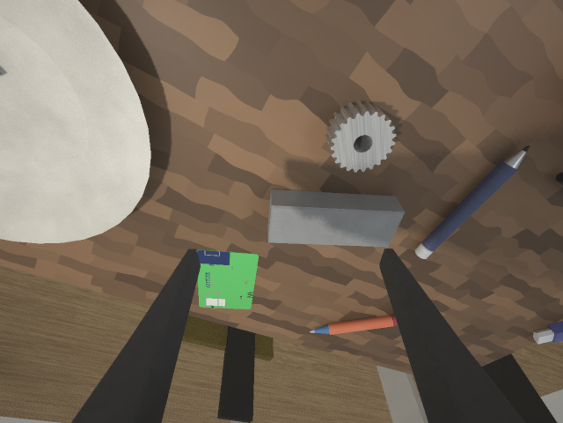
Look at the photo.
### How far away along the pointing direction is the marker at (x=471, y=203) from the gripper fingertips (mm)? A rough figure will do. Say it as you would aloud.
eighty-nine millimetres

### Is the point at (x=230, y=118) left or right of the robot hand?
left

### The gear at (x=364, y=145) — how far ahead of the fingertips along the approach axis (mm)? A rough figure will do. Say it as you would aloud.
eighty-four millimetres

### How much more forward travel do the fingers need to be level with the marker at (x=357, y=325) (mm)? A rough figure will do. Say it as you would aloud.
eighty-four millimetres

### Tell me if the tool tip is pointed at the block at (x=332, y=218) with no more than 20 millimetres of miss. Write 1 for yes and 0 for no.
0

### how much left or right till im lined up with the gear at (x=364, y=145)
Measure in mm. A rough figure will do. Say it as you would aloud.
forty-nine millimetres to the right

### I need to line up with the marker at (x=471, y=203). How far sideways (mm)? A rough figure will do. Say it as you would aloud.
one hundred forty millimetres to the right

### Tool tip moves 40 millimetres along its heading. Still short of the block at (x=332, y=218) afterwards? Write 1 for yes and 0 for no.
1

